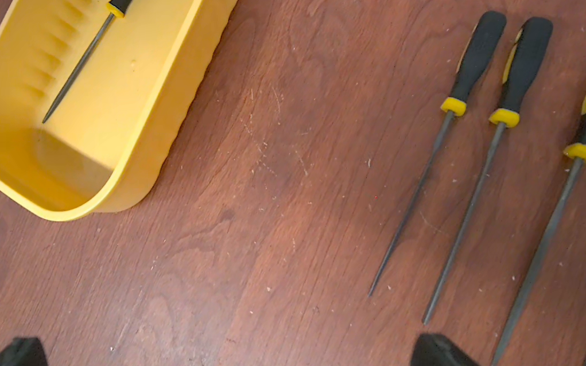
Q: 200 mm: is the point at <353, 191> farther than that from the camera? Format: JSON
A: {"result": true}
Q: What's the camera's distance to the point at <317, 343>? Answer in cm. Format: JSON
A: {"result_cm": 25.3}
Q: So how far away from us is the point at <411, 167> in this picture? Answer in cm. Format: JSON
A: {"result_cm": 25.8}
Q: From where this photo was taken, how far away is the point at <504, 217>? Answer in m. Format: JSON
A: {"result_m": 0.245}
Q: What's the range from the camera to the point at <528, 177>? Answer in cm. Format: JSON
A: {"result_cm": 24.6}
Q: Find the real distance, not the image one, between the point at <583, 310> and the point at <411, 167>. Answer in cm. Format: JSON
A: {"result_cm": 10.5}
